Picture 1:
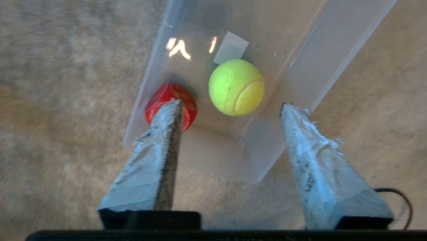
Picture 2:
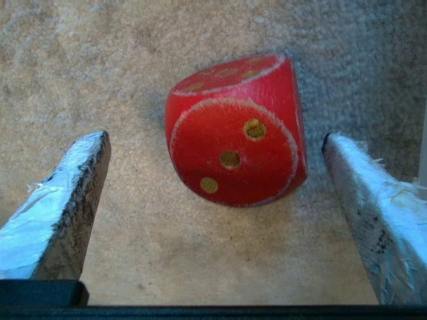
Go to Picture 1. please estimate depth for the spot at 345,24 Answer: 22.6cm
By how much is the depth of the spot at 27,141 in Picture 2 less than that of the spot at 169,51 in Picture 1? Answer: 6.8cm
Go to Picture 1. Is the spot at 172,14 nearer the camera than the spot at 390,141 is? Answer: yes
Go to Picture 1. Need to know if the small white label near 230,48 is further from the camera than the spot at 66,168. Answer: no
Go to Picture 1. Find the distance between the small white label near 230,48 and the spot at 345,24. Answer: 12.6cm
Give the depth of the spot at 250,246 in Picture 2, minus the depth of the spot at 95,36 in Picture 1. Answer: -4.6cm
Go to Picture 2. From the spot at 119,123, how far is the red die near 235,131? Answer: 9.5cm
